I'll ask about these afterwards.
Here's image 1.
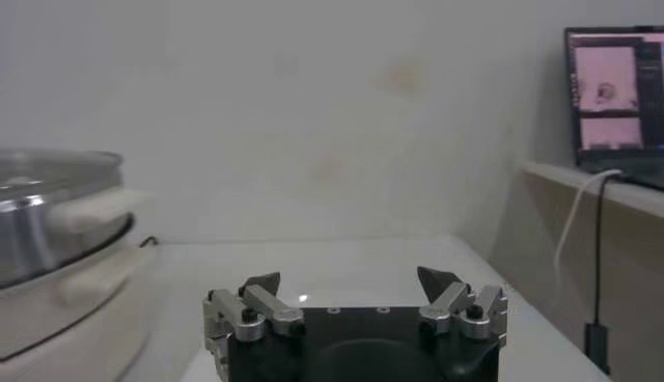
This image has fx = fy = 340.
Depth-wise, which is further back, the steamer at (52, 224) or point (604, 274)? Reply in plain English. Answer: Point (604, 274) is further.
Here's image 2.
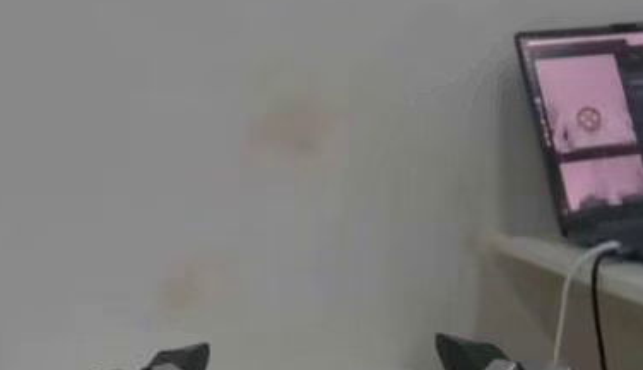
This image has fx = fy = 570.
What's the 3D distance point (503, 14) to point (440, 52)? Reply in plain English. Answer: Estimated: 9.7 centimetres.
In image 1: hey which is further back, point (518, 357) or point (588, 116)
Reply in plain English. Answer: It would be point (588, 116).
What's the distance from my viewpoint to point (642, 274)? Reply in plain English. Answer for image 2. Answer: It's 48.8 centimetres away.
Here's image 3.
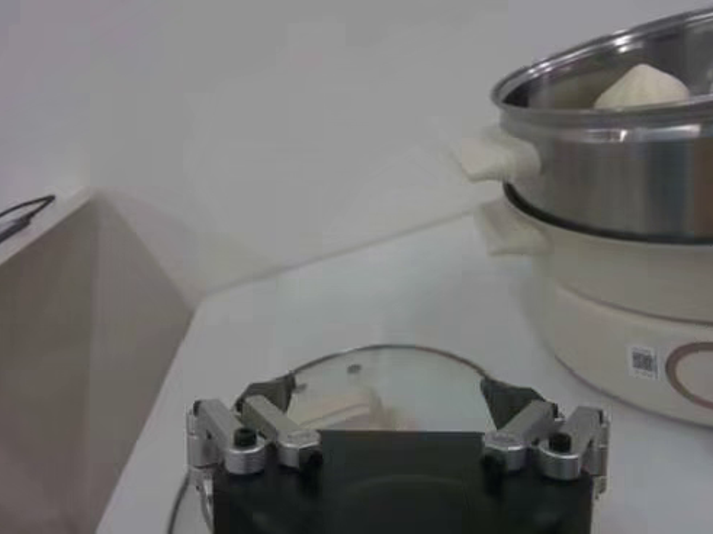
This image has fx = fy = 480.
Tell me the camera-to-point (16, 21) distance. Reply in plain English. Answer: 57.9 centimetres or so.
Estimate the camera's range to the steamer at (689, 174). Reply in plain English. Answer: Close to 22.3 centimetres.
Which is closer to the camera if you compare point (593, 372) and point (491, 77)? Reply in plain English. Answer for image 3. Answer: It looks like point (593, 372) is nearer.
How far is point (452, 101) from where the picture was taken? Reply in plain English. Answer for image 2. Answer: I'd estimate 72.3 centimetres.
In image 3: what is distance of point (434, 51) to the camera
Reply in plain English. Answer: Looks like 60.4 centimetres.
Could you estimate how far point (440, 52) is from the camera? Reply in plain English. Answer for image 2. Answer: Maybe 71.8 centimetres.
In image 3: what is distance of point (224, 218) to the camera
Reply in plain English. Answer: The depth is 69.7 centimetres.
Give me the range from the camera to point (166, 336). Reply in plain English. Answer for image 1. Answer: I'd estimate 42.3 centimetres.
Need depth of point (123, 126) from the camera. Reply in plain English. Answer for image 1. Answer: About 64.1 centimetres from the camera.
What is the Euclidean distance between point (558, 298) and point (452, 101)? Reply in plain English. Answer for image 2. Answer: Straight line: 29.9 centimetres.
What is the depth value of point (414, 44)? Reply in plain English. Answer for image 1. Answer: Close to 63.5 centimetres.
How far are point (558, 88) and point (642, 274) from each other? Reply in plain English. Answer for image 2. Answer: Around 27.8 centimetres, point to point.
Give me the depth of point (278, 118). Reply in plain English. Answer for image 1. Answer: Looks like 65.4 centimetres.
